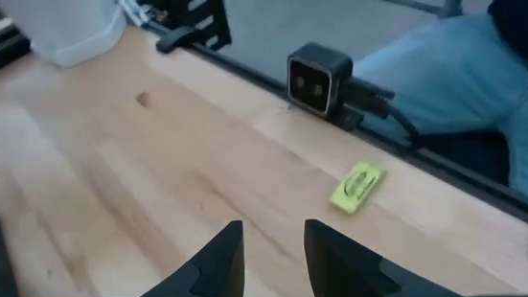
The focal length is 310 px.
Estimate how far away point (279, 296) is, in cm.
19.1
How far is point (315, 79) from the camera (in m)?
0.244
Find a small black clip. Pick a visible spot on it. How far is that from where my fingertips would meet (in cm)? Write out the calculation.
Where the fingertips would meet: pixel (271, 229), depth ≈ 11.0 cm
Small black clip: pixel (186, 34), depth ≈ 38.7 cm
Ahead = object depth − fingertip depth = 38.7 − 11.0 = 27.7 cm
Right of the fingertips ≈ -8.1 cm
Down from the fingertips ≈ -19.5 cm
Total distance = √(ahead² + right² + down²) = √(27.7² + (-8.1)² + (-19.5)²) = 34.8 cm
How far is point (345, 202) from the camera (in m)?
0.213
